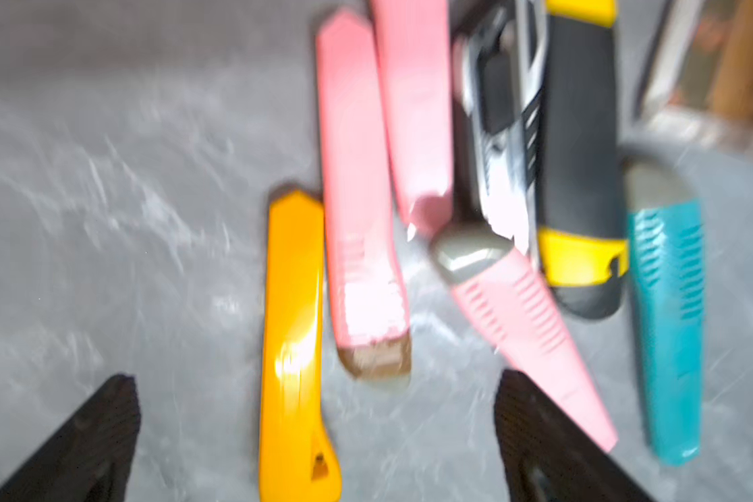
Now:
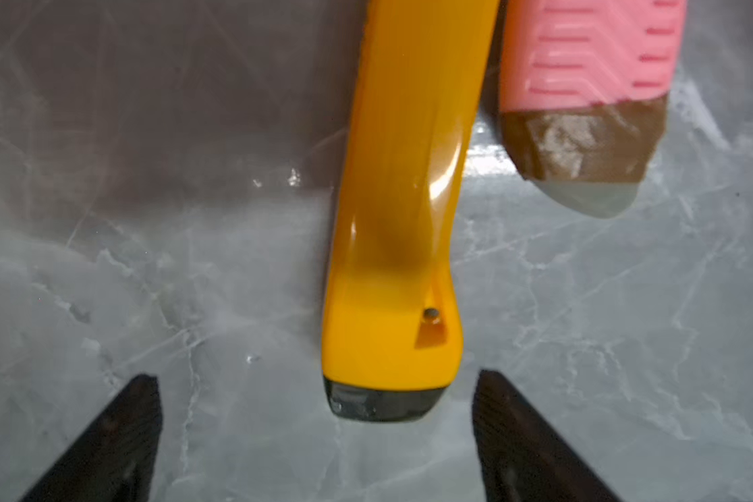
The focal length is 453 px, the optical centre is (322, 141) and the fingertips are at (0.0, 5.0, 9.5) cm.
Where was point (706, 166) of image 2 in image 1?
[454, 354]
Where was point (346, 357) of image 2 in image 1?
[273, 491]
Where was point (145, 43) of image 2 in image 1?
[157, 324]
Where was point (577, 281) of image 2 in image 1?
[406, 426]
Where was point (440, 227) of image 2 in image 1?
[315, 402]
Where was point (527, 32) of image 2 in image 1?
[338, 312]
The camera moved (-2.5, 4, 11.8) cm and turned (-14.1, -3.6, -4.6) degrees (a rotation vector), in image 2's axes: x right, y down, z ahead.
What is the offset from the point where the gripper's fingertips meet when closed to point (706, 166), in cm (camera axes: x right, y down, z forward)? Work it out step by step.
Match in image 1: (454, 354)
Lens distortion: small
Without the rotation = (454, 354) rotated by (14.1, 3.6, 4.6) degrees = (461, 242)
Shift in x = 461 − 706 = -245 px
Pixels from centre = 461 − 322 = 139 px
Depth = (focal length × move right − pixels from centre × move ahead) ÷ shift = (453 × (-2.5) − 139 × 11.8) ÷ (-245) = (-1132.5 − 1640.2) ÷ (-245) = -2772.7 ÷ (-245) = 11.3 cm
Right of the camera = (x − centre x) × depth ÷ focal length = (706 − 322) × 11.3 ÷ 453 = 9.6 cm
Down from the camera = (y − centre y) × depth ÷ focal length = (166 − 141) × 11.3 ÷ 453 = 0.6 cm
From the fingertips = (right, down, depth) − fingertips = (9.6, 0.6, 11.3) − (0.0, 5.0, 9.5) = (9.6, -4.4, 1.8) cm
Between the fingers? no
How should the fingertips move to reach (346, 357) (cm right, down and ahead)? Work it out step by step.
Match in image 1: (273, 491)
Lens distortion: small
Without the rotation = (273, 491) rotated by (14.1, 3.6, 4.6) degrees = (287, 334)
Shift in x = 287 − 346 = -59 px
Pixels from centre = 287 − 322 = -35 px
Depth = (focal length × move right − pixels from centre × move ahead) ÷ shift = (453 × (-2.5) − (-35) × 11.8) ÷ (-59) = (-1132.5 − (-413)) ÷ (-59) = -719.5 ÷ (-59) = 12.2 cm
Right of the camera ≈ 0.7 cm
Down from the camera ≈ 5.5 cm
From the fingertips = (right, down, depth) − fingertips = (0.7, 5.5, 12.2) − (0.0, 5.0, 9.5) = (0.7, 0.5, 2.7) cm
Between the fingers? no
